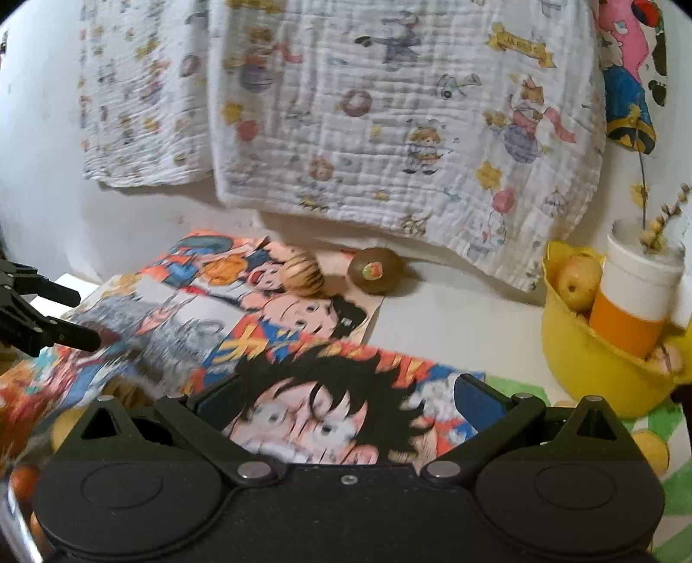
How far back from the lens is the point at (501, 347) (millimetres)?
About 318 mm.
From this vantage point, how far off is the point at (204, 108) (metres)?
About 0.371 m.
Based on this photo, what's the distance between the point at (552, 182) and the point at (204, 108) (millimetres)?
About 454 mm.
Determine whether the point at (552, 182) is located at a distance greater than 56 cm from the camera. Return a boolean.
False
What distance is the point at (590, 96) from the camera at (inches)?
About 7.7 in.
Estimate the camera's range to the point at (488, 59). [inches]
About 9.0 in.
